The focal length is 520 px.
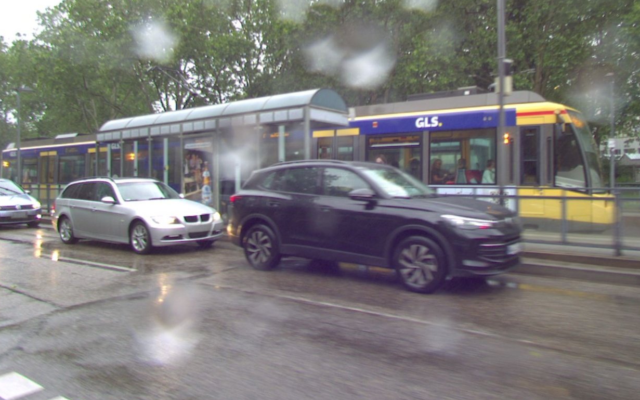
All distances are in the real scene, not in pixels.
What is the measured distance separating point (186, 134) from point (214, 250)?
442 cm

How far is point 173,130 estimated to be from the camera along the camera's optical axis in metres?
13.6

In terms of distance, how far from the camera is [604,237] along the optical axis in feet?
24.9

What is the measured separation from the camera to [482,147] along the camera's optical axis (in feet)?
37.6

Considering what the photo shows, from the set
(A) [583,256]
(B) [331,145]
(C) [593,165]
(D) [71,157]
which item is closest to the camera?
(A) [583,256]

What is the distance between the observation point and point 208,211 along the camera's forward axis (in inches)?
409

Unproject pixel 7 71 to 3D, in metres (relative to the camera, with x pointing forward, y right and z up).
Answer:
(57.73, -35.20, 14.13)

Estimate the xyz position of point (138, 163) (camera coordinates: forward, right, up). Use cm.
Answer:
(1468, -515, 103)

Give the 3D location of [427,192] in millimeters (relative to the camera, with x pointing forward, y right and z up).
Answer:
(7870, 1632, 108)

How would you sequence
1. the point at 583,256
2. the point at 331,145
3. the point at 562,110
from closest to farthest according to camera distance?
1. the point at 583,256
2. the point at 562,110
3. the point at 331,145

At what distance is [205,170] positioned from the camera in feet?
42.3

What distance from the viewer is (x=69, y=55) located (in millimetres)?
48522

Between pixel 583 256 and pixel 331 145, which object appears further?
pixel 331 145

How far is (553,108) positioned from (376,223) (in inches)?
246

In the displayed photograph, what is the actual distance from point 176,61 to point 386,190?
33910 mm

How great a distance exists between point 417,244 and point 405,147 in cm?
658

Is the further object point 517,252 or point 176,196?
point 176,196

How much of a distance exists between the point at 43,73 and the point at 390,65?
31.0m

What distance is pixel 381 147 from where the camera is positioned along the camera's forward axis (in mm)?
13052

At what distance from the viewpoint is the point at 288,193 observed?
307 inches

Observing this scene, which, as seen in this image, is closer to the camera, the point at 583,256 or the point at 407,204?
the point at 407,204

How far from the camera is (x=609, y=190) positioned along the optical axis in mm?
7546

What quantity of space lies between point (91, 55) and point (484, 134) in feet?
147
